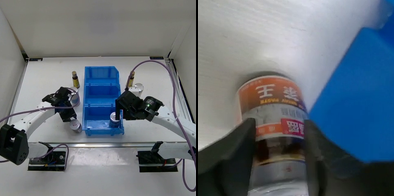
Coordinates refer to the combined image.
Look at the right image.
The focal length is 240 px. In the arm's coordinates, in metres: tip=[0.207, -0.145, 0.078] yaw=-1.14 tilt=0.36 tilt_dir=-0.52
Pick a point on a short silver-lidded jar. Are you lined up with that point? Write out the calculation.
Short silver-lidded jar: at (271, 95)
Spot straight below the gripper: (276, 119)
Offset right in the picture ~ 0.002 m
Offset up in the picture ~ 0.000 m
Picture right, in the arm's axes = (cos(yaw), sin(yaw)) = (cos(-1.14), sin(-1.14)) = (0.418, -0.909)
Picture up, in the arm's axes = (-sin(yaw), cos(yaw)) = (0.909, 0.418)
Move = offset right * picture right + offset up * picture up = 0.002 * (0.418, -0.909) + 0.000 * (0.909, 0.418) = (0.001, -0.002) m
Target = tip + move = (0.207, -0.145) + (0.001, -0.002) = (0.208, -0.147) m
Distance to move = sqrt(0.001**2 + (-0.002)**2) = 0.002 m
Lined up (within 0.02 m)? 0.002 < 0.02, so yes
